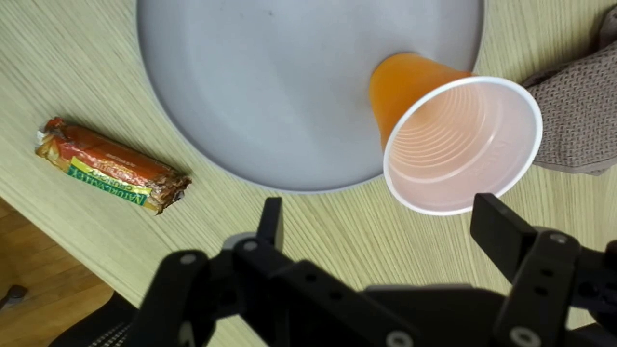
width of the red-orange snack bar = 0.044 m
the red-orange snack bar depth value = 0.298 m
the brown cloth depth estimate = 0.307 m
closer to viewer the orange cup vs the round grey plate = the orange cup
